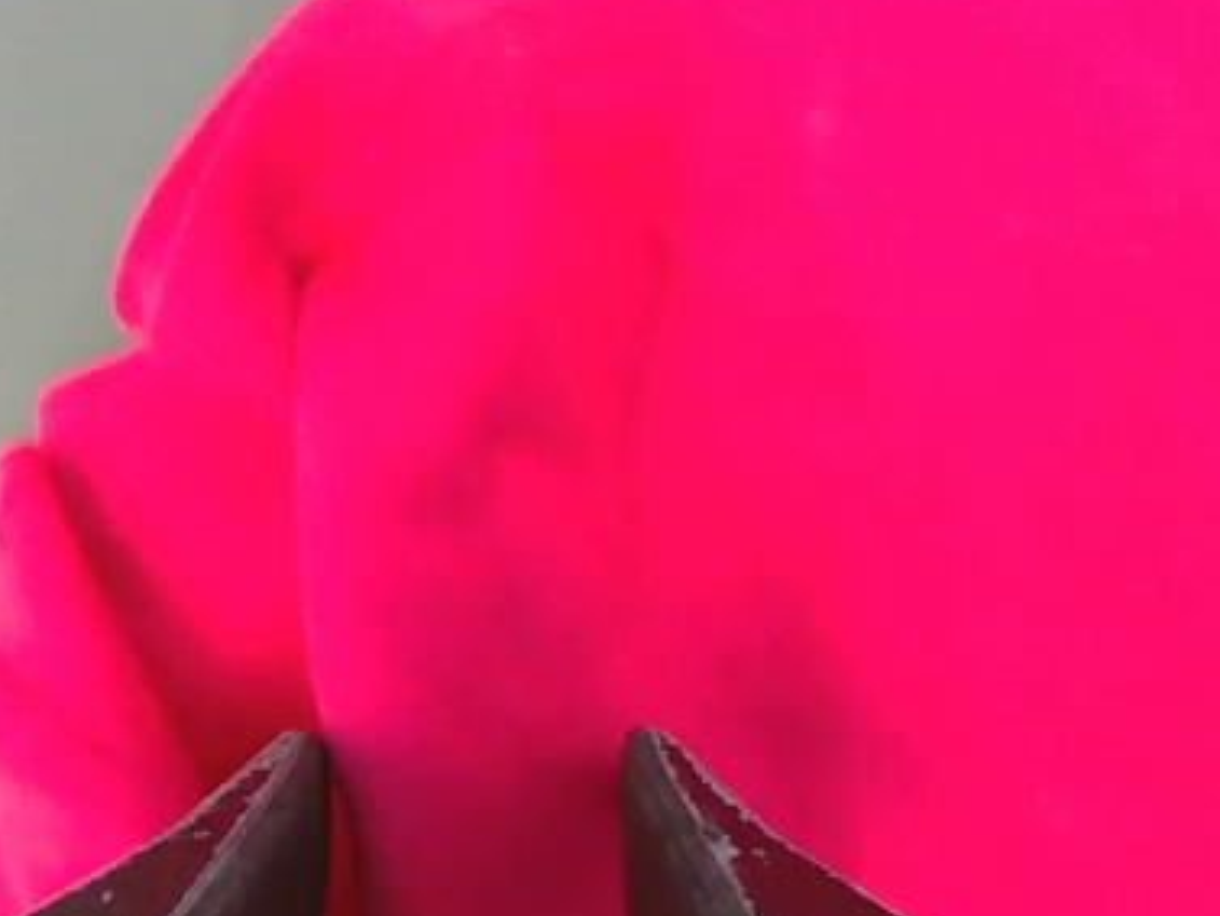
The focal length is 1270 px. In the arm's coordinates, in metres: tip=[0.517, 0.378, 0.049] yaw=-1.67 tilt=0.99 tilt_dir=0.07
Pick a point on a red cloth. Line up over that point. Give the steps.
Red cloth: pixel (881, 302)
Where the gripper would land: (475, 758)
Error right in the image ≈ 0.048 m
Error up in the image ≈ 0.057 m
Image right, in the arm's axes = (cos(yaw), sin(yaw)) = (cos(-1.67), sin(-1.67)) = (-0.099, -0.995)
Image up, in the arm's axes = (-sin(yaw), cos(yaw)) = (0.995, -0.099)
Move = error right · image right + error up · image up = 0.048 · (-0.099, -0.995) + 0.057 · (0.995, -0.099) = (0.052, -0.053) m
Goal = tip + move = (0.517, 0.378) + (0.052, -0.053) = (0.569, 0.325) m
Length of the move = √(0.052² + (-0.053)²) = 0.074 m
Lined up before moving (within 0.02 m)? 0.074 ≥ 0.02, so no
